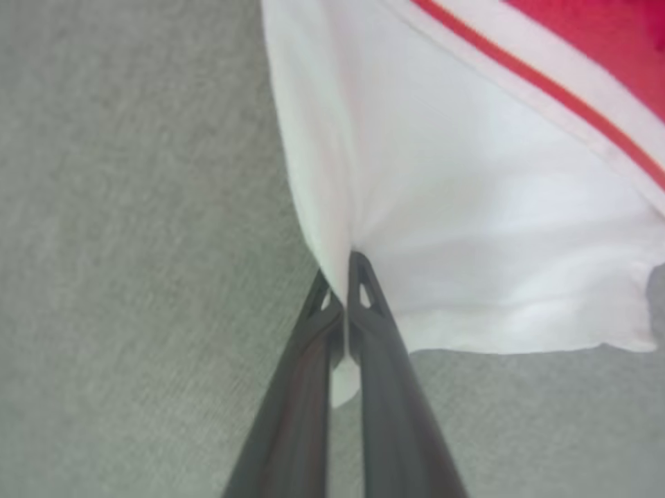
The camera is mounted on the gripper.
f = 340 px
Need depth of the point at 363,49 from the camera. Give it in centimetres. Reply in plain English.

The point at 363,49 sits about 9.2 cm away.

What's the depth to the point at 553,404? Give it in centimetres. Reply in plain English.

12.4 cm from the camera.

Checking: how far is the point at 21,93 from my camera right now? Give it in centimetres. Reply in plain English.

Somewhere near 11.5 cm.

